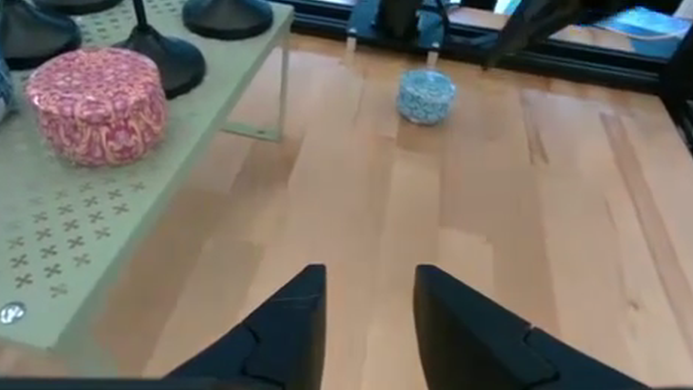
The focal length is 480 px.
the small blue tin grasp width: 2.2 in.
